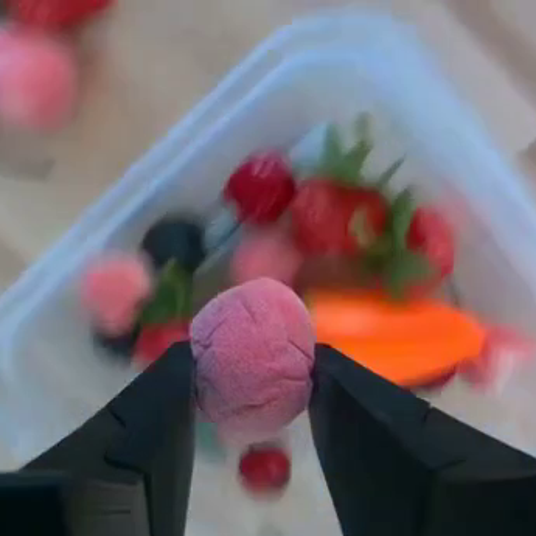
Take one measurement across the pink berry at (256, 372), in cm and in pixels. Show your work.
True size ≈ 3.0 cm
Endpoints: (245, 284), (265, 436)
Size in the image = √((265 − 245)² + (436 − 284)²) = 153 px
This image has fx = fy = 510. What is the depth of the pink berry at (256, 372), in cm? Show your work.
Depth = focal length × true size / size in the image = 510 × 3.0 / 153 = 10.0 cm
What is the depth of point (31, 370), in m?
0.242
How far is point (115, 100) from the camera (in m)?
0.194
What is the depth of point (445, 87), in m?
0.179
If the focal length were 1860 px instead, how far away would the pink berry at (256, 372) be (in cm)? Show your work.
Depth = focal length × true size / size in the image = 1860 × 3.0 / 153 = 36.5 cm
